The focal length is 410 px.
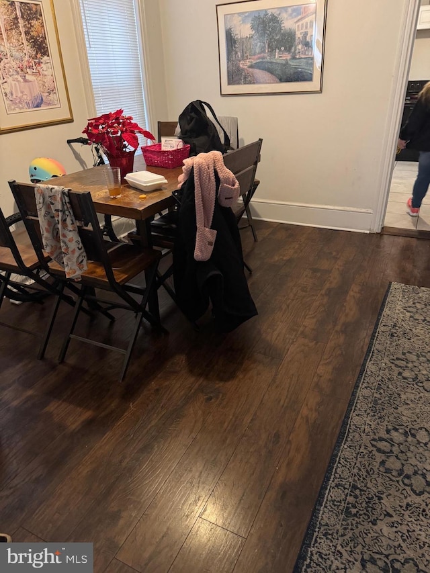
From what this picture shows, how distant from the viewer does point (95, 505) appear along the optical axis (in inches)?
57.1

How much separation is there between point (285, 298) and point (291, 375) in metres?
0.75

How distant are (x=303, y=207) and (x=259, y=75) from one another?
1.21 metres

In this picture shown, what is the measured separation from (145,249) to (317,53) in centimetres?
231

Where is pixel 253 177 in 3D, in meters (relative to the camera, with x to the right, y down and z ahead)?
(0.25, -0.71, 2.68)

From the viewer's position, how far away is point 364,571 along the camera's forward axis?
1229 millimetres

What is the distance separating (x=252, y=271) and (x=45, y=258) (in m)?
1.49

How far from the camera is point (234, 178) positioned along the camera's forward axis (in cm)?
192

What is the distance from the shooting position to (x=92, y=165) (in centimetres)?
340

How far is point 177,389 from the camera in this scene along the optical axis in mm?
1962

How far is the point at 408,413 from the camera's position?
1.77m

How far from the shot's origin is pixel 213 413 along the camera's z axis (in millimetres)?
1818

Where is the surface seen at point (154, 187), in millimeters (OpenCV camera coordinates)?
(-304, -494, 2057)

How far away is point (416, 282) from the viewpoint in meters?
2.78

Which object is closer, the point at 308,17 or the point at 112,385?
the point at 112,385

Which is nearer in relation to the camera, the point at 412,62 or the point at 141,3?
the point at 141,3

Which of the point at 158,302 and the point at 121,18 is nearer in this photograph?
the point at 158,302

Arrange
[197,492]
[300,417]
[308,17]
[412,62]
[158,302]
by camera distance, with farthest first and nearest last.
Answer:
[412,62] > [308,17] > [158,302] > [300,417] > [197,492]

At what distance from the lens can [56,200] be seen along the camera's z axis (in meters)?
1.72

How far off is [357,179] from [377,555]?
2943mm

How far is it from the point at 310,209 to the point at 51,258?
8.17 ft

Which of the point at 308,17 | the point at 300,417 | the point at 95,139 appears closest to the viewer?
the point at 300,417

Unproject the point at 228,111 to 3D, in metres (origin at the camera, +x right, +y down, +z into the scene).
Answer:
(0.13, -1.64, 3.86)
